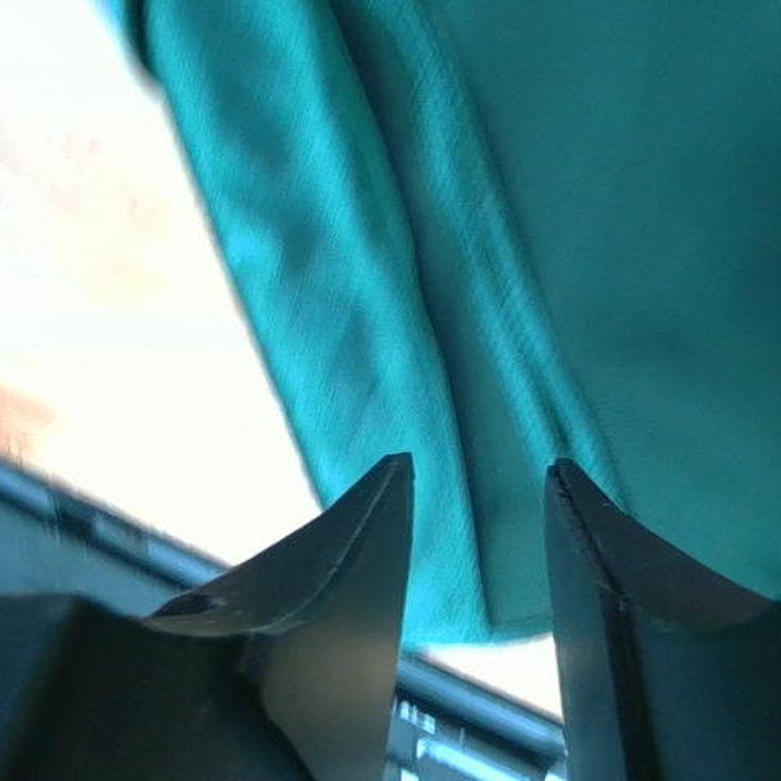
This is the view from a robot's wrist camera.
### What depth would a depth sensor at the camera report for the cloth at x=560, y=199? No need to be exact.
The scene depth at the cloth at x=560, y=199 is 6 in.

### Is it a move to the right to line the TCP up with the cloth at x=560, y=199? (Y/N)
Y.

